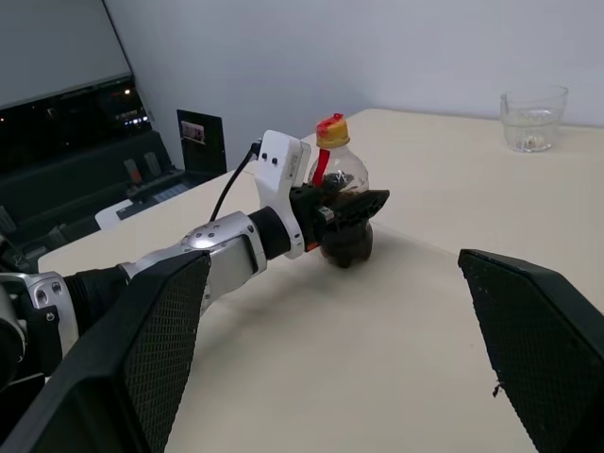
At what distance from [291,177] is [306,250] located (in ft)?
0.262

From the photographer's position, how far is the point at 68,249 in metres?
0.592

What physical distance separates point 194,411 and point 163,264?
0.256 m

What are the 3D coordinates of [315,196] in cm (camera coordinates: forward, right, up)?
(34.8, 1.9, 2.7)

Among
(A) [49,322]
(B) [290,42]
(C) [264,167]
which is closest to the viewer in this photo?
(A) [49,322]

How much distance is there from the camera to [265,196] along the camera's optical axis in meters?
0.340

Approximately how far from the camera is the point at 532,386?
0.238 feet

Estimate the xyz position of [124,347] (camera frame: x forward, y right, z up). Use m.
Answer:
(0.059, -0.027, -0.019)

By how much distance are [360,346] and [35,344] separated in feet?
0.778

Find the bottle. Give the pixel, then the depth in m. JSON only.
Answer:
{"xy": [338, 172], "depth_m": 0.359}

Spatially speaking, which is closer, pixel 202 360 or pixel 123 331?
pixel 123 331

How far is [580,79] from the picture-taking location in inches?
21.07

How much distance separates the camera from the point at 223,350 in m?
0.340

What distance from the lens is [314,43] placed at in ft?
2.937

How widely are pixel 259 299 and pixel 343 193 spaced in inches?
5.51

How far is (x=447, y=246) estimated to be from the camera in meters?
0.396

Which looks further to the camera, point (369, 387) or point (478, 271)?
point (369, 387)

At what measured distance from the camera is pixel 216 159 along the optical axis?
90.5cm
